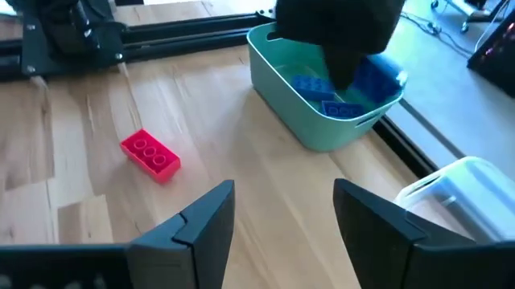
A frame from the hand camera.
A grasp on the small red block requires a jaw opening of about 34 millimetres.
Based on the photo, the length of the small red block is estimated at 69 millimetres.
